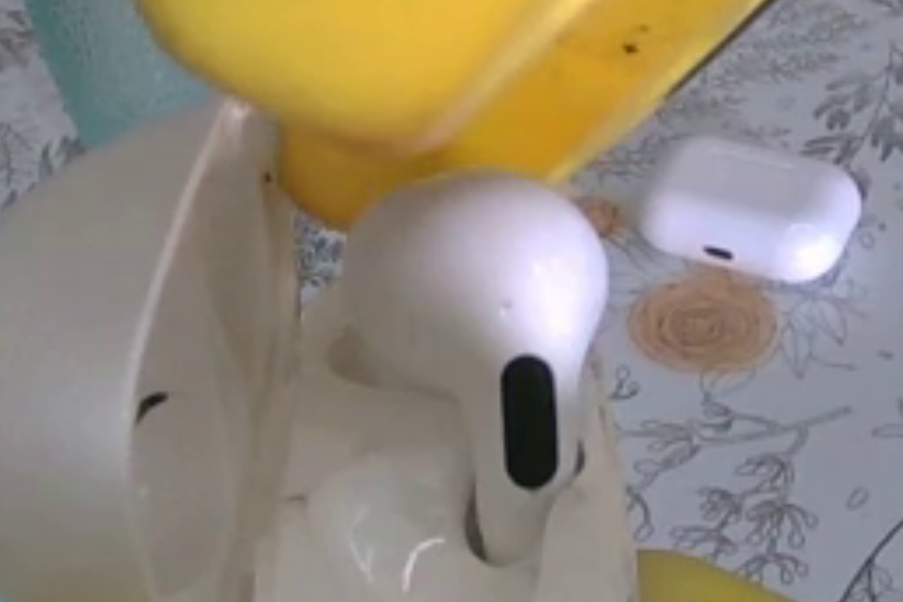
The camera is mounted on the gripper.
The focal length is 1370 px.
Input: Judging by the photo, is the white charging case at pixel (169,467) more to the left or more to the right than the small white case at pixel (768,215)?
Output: Left
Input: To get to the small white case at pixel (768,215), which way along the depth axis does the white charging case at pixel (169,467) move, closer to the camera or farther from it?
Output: Farther
